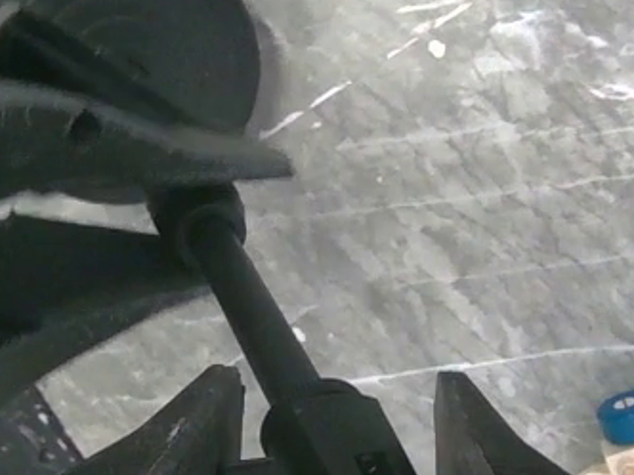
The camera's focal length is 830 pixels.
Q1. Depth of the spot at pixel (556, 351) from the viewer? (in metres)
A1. Its depth is about 0.361 m.

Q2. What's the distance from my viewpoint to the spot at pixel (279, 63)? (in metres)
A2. Roughly 0.370 m.

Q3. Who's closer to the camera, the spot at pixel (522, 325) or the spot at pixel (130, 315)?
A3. The spot at pixel (130, 315), I think.

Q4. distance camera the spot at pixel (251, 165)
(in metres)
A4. I'd say 0.219 m.

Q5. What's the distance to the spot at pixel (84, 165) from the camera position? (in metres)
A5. That's 0.174 m.

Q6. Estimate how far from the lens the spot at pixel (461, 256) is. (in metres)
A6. Its depth is about 0.365 m.

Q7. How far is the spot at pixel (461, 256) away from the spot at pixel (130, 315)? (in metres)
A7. Best guess: 0.193 m.

